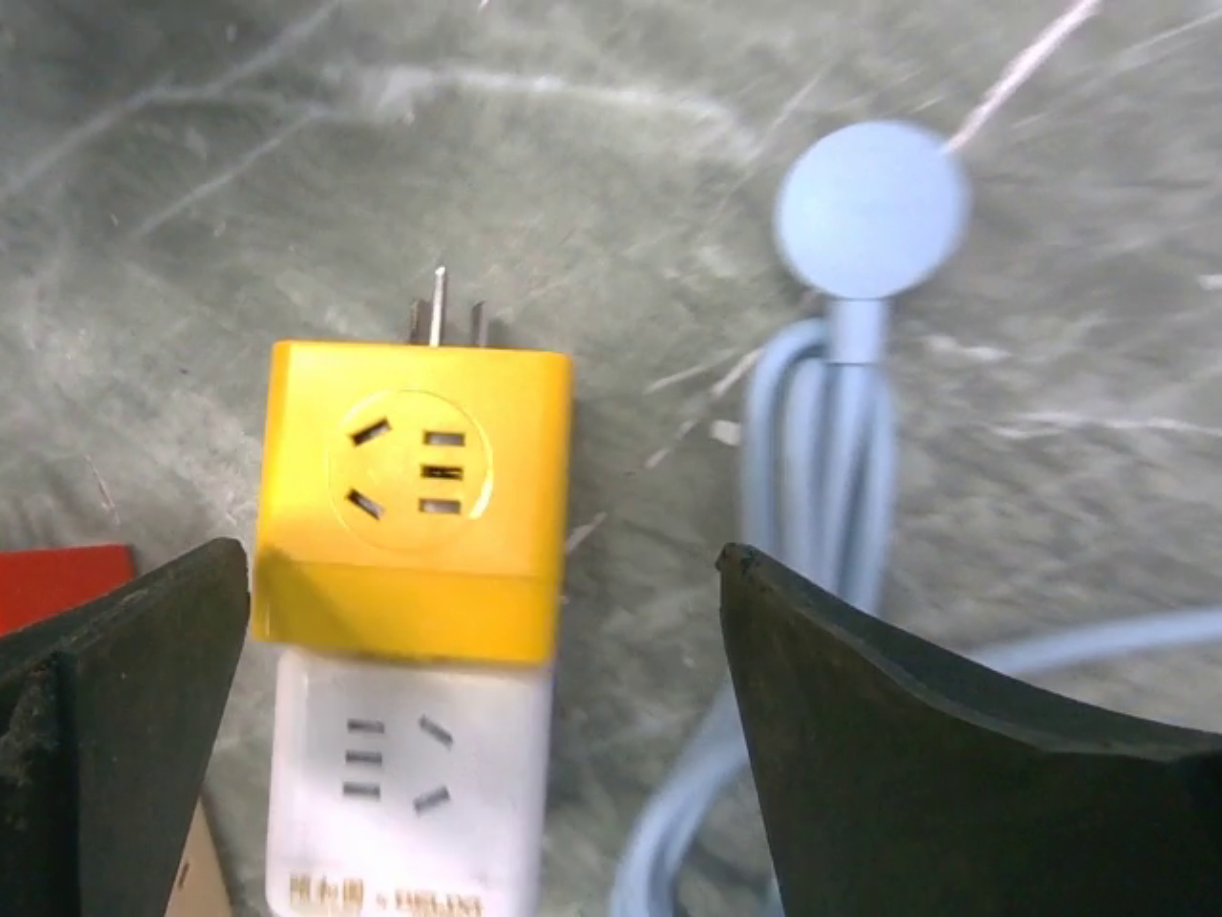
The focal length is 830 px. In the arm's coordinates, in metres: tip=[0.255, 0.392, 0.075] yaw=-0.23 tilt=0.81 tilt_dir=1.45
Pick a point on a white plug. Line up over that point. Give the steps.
White plug: pixel (409, 744)
Spot straight below the gripper: (483, 553)
Offset right in the image ≈ -0.015 m
Offset up in the image ≈ -0.040 m
Image right, in the arm's axes = (cos(yaw), sin(yaw)) = (cos(-0.23), sin(-0.23)) = (0.974, -0.228)
Image up, in the arm's axes = (-sin(yaw), cos(yaw)) = (0.228, 0.974)
Move = offset right × image right + offset up × image up = -0.015 × (0.974, -0.228) + (-0.040) × (0.228, 0.974) = (-0.024, -0.036) m
Goal = tip + move = (0.255, 0.392) + (-0.024, -0.036) = (0.231, 0.356) m
Length of the move = √((-0.024)² + (-0.036)²) = 0.043 m
Lined up to begin with (within 0.02 m)? 0.043 ≥ 0.02, so no
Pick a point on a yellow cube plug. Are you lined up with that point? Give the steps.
Yellow cube plug: pixel (415, 472)
Spot straight below the gripper: (483, 553)
Offset right in the image ≈ -0.013 m
Offset up in the image ≈ 0.015 m
Image right, in the arm's axes = (cos(yaw), sin(yaw)) = (cos(-0.23), sin(-0.23)) = (0.974, -0.228)
Image up, in the arm's axes = (-sin(yaw), cos(yaw)) = (0.228, 0.974)
Move = offset right × image right + offset up × image up = -0.013 × (0.974, -0.228) + 0.015 × (0.228, 0.974) = (-0.009, 0.018) m
Goal = tip + move = (0.255, 0.392) + (-0.009, 0.018) = (0.246, 0.410) m
Length of the move = √((-0.009)² + 0.018²) = 0.02012 m
Lined up (within 0.02 m)? 0.02012 ≥ 0.02, so no
